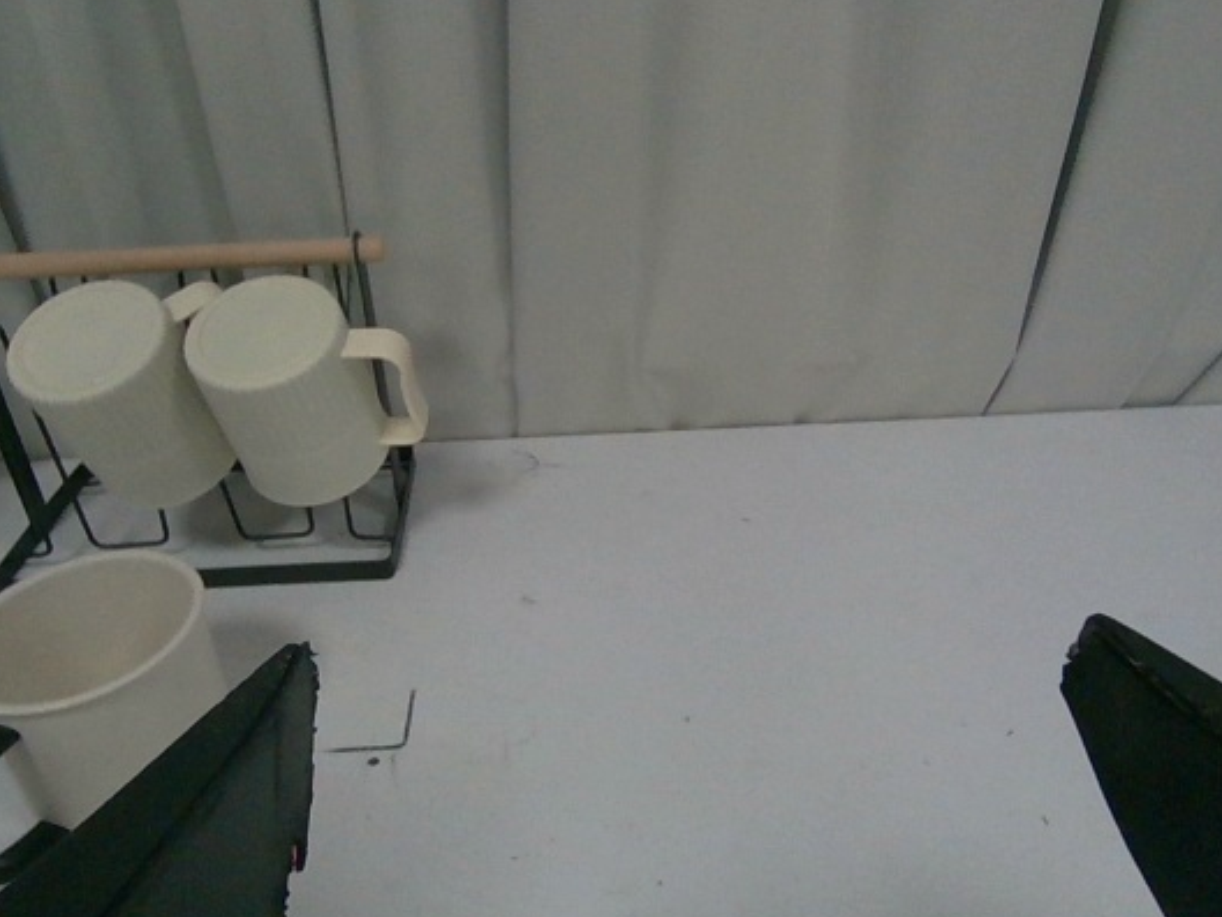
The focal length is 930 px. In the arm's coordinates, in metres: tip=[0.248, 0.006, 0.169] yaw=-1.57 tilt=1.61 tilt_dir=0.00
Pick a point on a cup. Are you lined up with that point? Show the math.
Cup: pixel (86, 668)
Spot straight below the gripper: below the image
Offset right in the image ≈ -0.235 m
Offset up in the image ≈ 0.238 m
Image right, in the arm's axes = (cos(yaw), sin(yaw)) = (cos(-1.57), sin(-1.57)) = (0.001, -1.000)
Image up, in the arm's axes = (-sin(yaw), cos(yaw)) = (1.000, 0.001)
Move = offset right × image right + offset up × image up = -0.235 × (0.001, -1.000) + 0.238 × (1.000, 0.001) = (0.238, 0.235) m
New position = tip + move = (0.248, 0.006) + (0.238, 0.235) = (0.486, 0.241) m
Length of the move = √(0.238² + 0.235²) = 0.334 m
Lined up (within 0.02 m)? 0.334 ≥ 0.02, so no
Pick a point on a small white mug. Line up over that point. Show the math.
Small white mug: pixel (98, 367)
Spot straight below the gripper: below the image
Offset right in the image ≈ -0.228 m
Offset up in the image ≈ 0.304 m
Image right, in the arm's axes = (cos(yaw), sin(yaw)) = (cos(-1.57), sin(-1.57)) = (0.001, -1.000)
Image up, in the arm's axes = (-sin(yaw), cos(yaw)) = (1.000, 0.001)
Move = offset right × image right + offset up × image up = -0.228 × (0.001, -1.000) + 0.304 × (1.000, 0.001) = (0.304, 0.228) m
New position = tip + move = (0.248, 0.006) + (0.304, 0.228) = (0.552, 0.234) m
Length of the move = √(0.304² + 0.228²) = 0.380 m
Lined up before moving (within 0.02 m)? 0.380 ≥ 0.02, so no
